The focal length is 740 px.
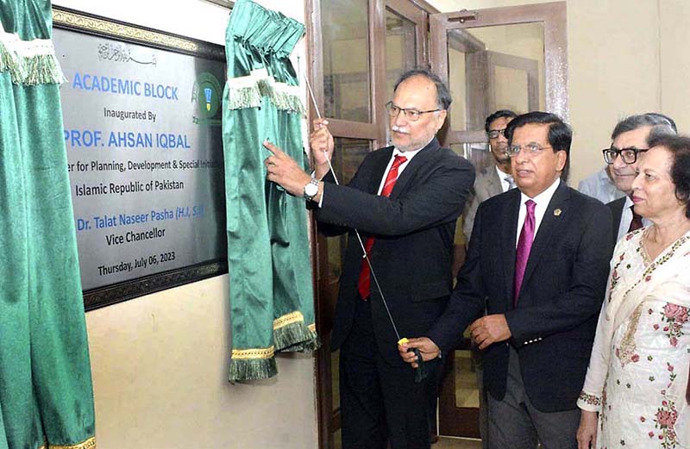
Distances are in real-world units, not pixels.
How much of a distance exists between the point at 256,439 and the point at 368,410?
379 millimetres

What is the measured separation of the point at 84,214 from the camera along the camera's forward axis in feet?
5.41

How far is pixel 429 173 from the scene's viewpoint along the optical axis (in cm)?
234

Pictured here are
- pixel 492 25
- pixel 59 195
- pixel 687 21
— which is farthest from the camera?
pixel 687 21

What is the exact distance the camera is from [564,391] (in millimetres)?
2141

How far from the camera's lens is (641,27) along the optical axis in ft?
15.2

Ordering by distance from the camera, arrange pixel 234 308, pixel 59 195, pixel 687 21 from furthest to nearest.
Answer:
pixel 687 21
pixel 234 308
pixel 59 195

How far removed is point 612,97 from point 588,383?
10.0 feet

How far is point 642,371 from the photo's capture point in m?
1.86

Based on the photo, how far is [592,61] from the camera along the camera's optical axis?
4.75 metres

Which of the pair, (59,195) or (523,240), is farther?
(523,240)

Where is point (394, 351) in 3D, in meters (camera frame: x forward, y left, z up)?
(2.32, -0.16, -0.40)

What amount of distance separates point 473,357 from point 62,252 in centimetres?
208

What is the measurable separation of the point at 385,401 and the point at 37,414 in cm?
120

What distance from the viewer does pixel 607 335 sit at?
6.65 feet

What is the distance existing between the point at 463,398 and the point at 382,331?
1698 mm

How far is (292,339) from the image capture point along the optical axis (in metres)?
2.29

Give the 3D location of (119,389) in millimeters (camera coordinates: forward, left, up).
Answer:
(1762, 538, -395)

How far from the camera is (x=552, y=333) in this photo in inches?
85.4

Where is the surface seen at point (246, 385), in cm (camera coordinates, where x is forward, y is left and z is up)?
(230, 31, -50)

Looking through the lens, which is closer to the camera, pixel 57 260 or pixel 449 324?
pixel 57 260

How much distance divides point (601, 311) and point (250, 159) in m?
1.10
